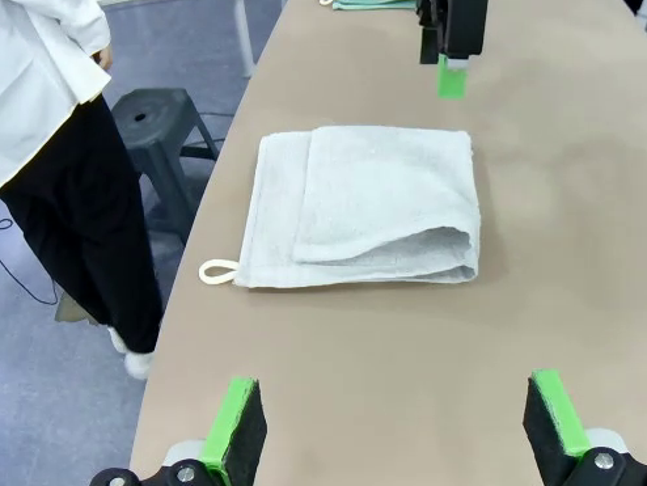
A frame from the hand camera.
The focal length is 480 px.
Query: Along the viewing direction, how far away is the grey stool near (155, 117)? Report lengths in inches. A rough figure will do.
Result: 46
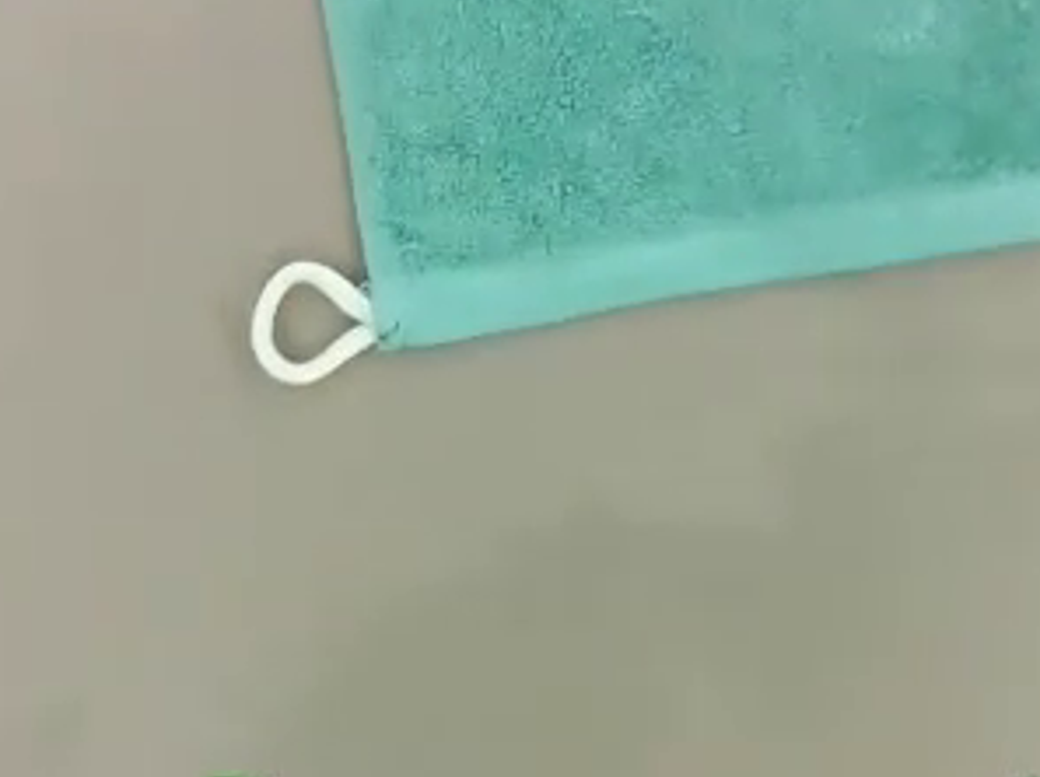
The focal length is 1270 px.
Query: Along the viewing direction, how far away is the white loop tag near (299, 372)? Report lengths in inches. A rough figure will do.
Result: 12
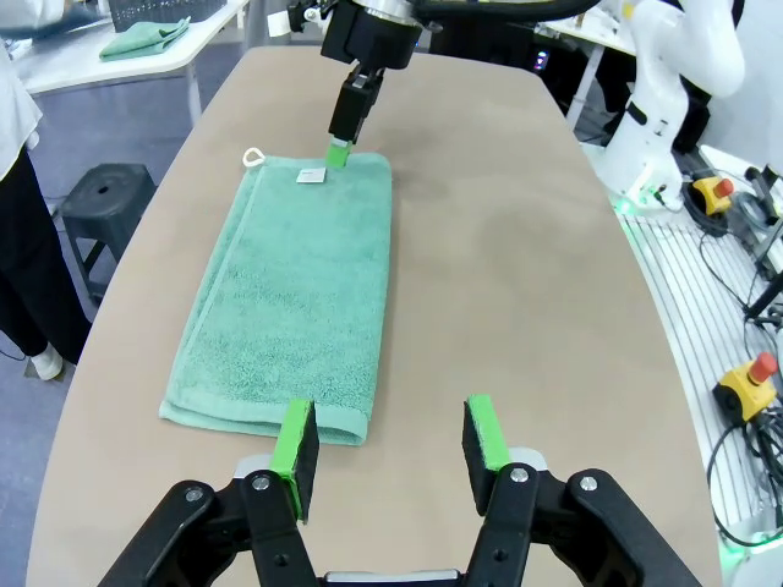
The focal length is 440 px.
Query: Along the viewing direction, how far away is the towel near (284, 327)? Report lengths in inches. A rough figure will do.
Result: 15
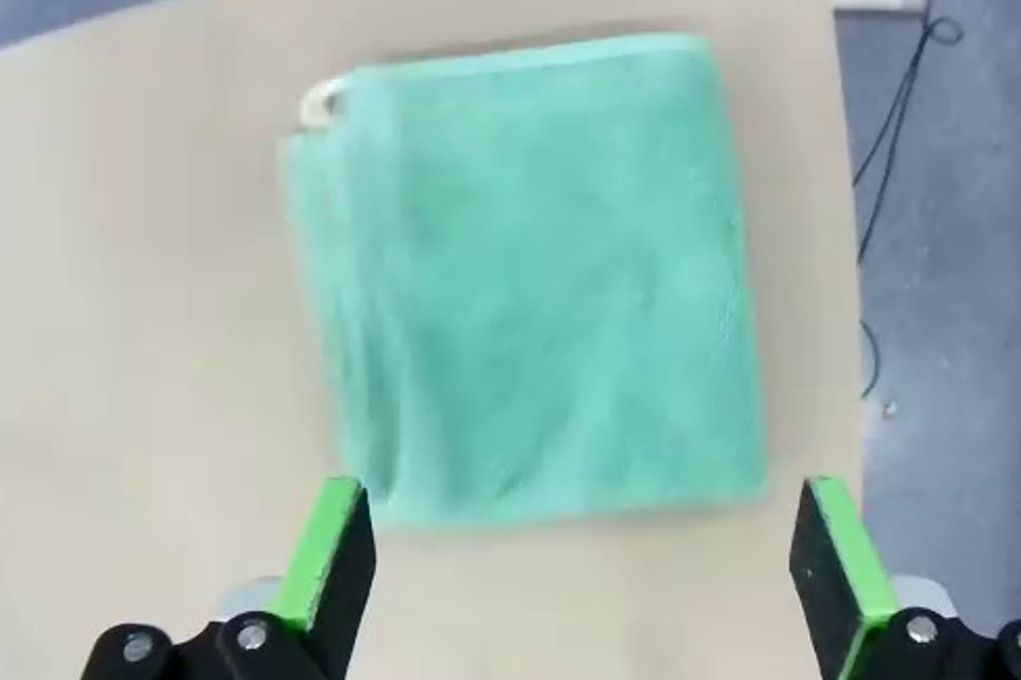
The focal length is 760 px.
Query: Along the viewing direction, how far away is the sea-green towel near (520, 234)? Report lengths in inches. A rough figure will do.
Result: 11
